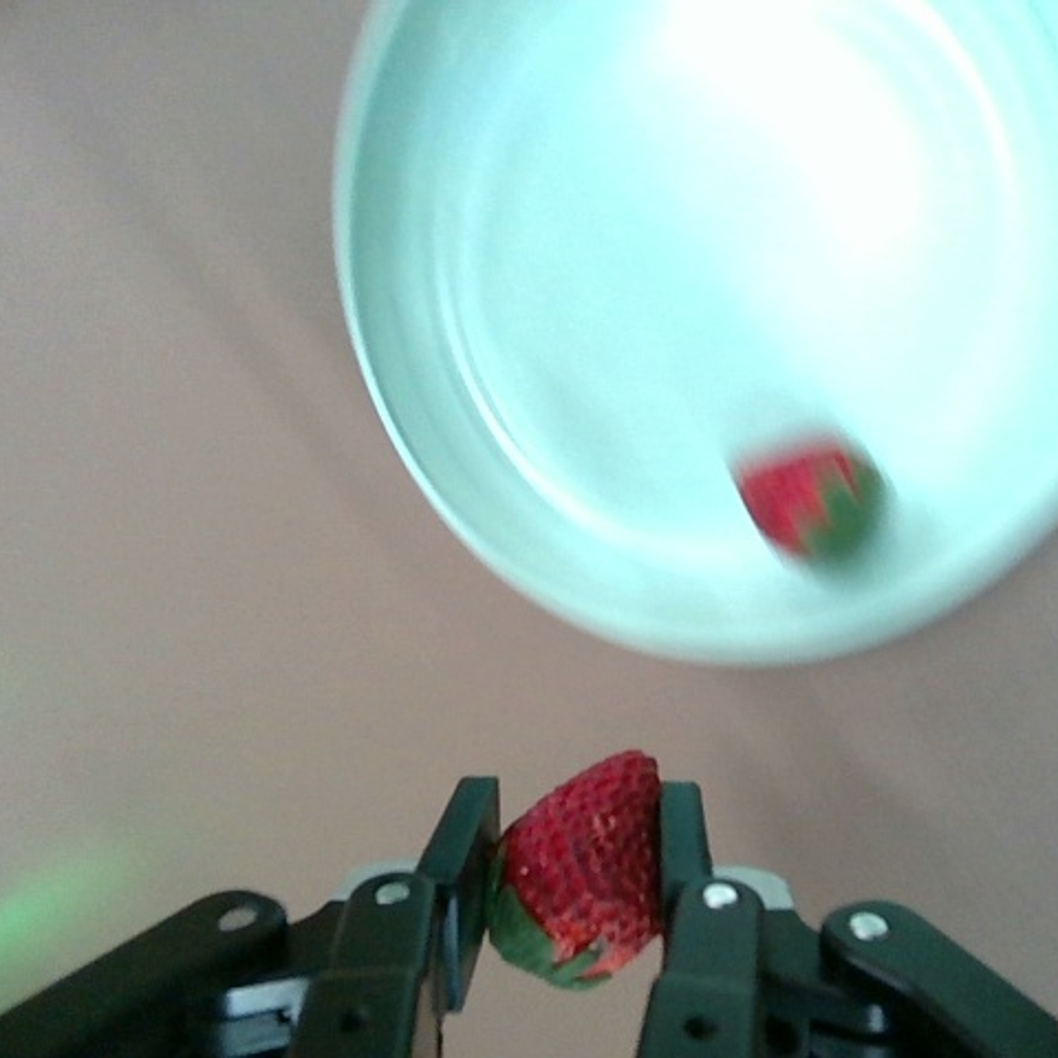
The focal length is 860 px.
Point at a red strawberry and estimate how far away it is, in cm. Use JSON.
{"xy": [580, 867], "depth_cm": 13.6}
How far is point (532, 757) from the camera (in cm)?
28.2
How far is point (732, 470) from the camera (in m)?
0.225
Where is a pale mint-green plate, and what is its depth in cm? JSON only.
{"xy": [580, 331], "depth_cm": 23.3}
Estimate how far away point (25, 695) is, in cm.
38.3
